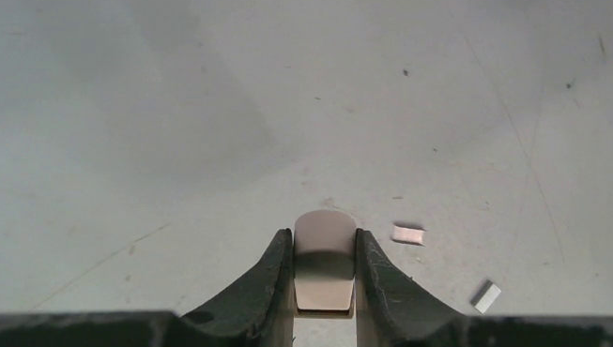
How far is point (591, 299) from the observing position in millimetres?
366

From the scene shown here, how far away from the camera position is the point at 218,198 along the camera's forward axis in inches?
11.07

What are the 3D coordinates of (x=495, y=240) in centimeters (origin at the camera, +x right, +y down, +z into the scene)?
(16.2, 5.8, 33.5)

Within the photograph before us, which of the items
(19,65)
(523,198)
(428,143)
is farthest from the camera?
(523,198)

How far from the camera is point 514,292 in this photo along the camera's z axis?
34.4cm

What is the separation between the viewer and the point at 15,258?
0.258 m

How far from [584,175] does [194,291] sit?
0.347m

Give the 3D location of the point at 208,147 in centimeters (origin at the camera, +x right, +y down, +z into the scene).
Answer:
(-6.5, -1.7, 27.7)

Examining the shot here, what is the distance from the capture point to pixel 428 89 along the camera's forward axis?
30.9 cm

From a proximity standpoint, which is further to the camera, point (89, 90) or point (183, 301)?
point (183, 301)

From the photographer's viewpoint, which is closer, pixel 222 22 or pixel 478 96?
pixel 222 22

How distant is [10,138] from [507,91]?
35.3 cm

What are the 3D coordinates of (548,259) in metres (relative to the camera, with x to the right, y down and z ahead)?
(0.220, 0.078, 0.350)

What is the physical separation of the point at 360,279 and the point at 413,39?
0.240 meters

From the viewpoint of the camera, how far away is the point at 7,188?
25.4cm

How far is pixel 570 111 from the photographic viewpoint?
13.39 inches

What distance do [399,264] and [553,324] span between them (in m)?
0.297

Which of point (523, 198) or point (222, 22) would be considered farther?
point (523, 198)

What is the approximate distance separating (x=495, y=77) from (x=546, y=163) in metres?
0.092

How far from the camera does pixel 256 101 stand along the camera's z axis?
281 mm

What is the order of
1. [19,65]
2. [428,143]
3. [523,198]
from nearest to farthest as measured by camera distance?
[19,65], [428,143], [523,198]

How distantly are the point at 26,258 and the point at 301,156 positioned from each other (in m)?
0.186

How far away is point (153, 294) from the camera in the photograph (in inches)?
10.91
